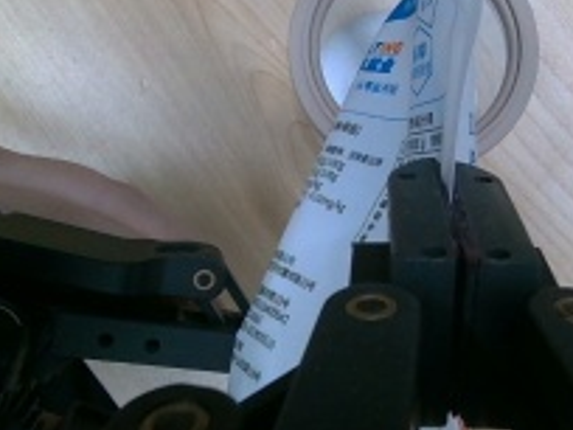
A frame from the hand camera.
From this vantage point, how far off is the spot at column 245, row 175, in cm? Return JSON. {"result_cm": 28.5}
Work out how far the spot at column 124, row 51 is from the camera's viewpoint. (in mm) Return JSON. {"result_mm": 289}
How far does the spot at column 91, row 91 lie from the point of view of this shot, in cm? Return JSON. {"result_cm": 29.2}
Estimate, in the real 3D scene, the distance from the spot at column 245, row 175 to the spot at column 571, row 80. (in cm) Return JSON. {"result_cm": 15.8}
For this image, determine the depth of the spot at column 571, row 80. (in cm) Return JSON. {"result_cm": 26.7}
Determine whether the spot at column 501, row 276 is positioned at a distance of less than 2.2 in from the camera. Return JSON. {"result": false}
